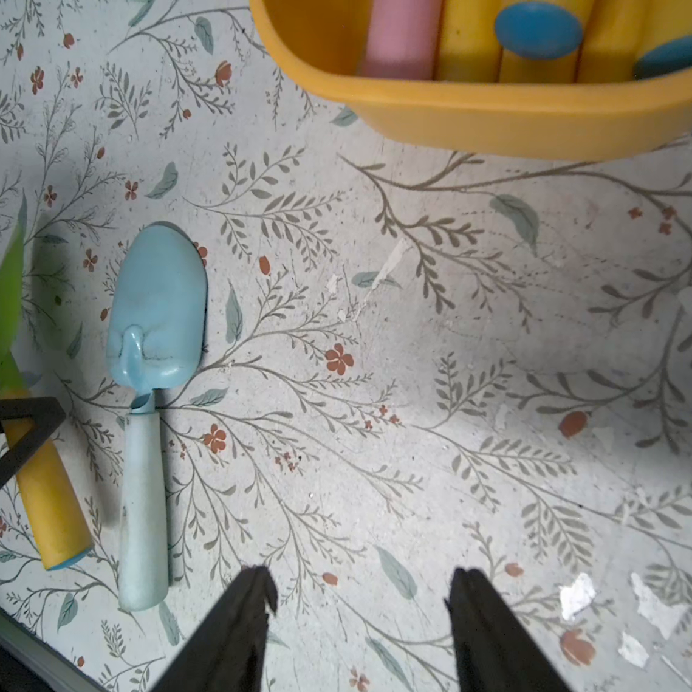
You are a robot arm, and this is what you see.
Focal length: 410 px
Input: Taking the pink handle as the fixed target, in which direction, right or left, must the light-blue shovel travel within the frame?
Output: right
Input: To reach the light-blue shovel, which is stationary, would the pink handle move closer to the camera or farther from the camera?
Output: farther
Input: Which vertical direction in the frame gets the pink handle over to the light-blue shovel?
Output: down
